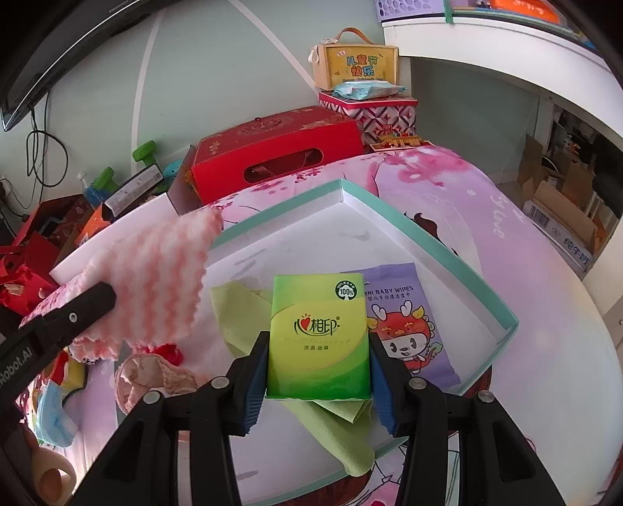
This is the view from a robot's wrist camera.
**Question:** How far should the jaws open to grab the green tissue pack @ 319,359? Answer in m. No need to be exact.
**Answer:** Approximately 0.04 metres

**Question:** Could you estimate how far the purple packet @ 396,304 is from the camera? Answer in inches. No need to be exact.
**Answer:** Approximately 6 inches

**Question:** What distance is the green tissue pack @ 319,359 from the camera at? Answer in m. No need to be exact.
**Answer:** Approximately 0.10 metres

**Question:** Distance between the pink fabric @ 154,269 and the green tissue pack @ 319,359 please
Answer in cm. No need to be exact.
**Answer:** Approximately 11 centimetres

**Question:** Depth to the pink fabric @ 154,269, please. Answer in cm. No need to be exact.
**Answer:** Approximately 12 centimetres

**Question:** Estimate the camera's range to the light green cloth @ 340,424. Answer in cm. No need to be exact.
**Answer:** Approximately 11 centimetres

